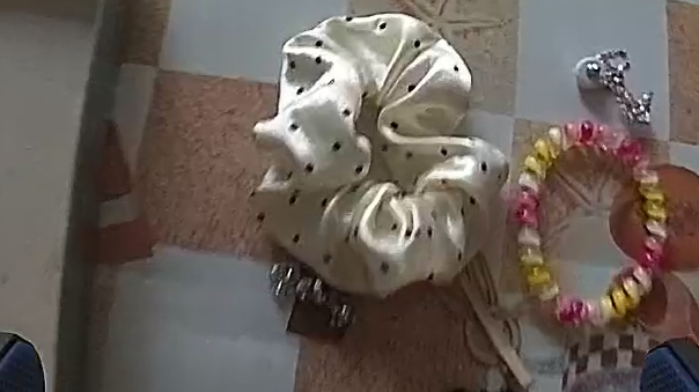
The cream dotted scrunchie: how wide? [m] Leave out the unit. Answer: 0.078
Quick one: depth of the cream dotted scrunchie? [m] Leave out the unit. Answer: 0.219
